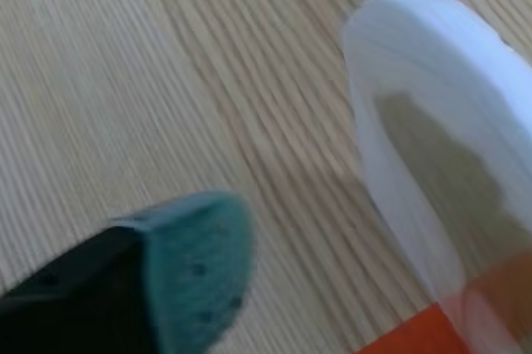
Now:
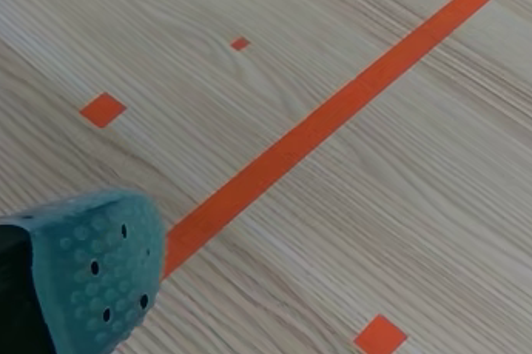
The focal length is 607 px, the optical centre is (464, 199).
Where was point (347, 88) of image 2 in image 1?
out of view
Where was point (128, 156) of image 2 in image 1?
hidden
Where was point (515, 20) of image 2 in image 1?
out of view
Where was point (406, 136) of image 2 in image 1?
out of view
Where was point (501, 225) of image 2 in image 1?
out of view
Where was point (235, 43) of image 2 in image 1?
out of view
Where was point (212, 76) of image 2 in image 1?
out of view
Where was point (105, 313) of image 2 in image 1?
on the gripper
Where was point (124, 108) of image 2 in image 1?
out of view
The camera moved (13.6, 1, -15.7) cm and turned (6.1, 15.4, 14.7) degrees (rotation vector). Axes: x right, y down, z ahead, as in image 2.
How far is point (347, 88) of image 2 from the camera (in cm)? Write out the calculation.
In image 1: out of view, so can't triangulate
Depth by eye ~ 37.6 cm
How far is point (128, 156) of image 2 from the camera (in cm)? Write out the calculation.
In image 1: hidden, so can't triangulate
Depth by eye ~ 33.6 cm
